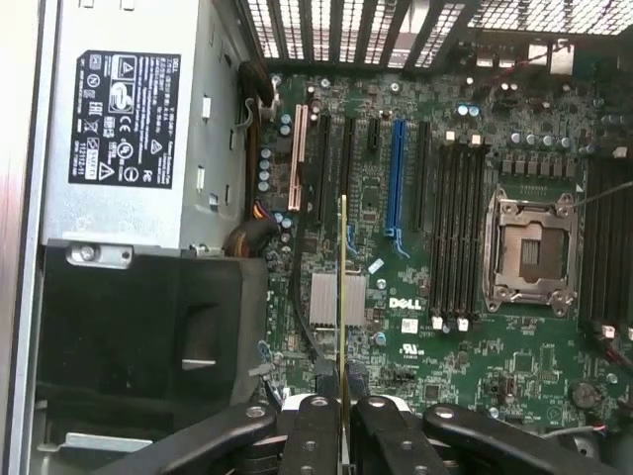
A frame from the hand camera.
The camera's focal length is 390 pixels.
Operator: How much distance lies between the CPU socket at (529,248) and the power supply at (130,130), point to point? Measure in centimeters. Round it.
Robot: 30 centimetres
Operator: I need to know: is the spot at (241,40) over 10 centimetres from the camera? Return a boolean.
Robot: True
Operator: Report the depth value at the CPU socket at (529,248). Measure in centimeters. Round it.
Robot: 32 centimetres
